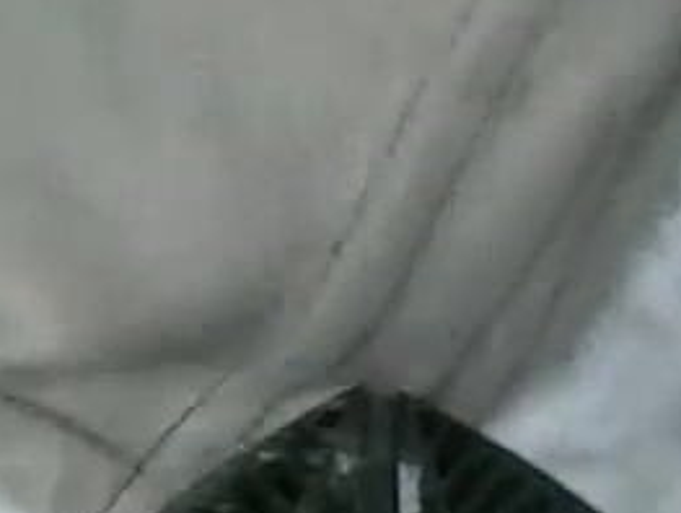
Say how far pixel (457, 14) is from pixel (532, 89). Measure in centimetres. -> Approx. 1 cm
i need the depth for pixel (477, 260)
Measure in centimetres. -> Approx. 13 cm
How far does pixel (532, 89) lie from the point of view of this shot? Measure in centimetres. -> Approx. 12 cm
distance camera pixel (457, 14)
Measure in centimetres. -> Approx. 12 cm
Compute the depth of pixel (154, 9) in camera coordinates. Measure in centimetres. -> Approx. 12 cm
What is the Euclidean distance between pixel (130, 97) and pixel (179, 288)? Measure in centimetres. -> Approx. 2 cm
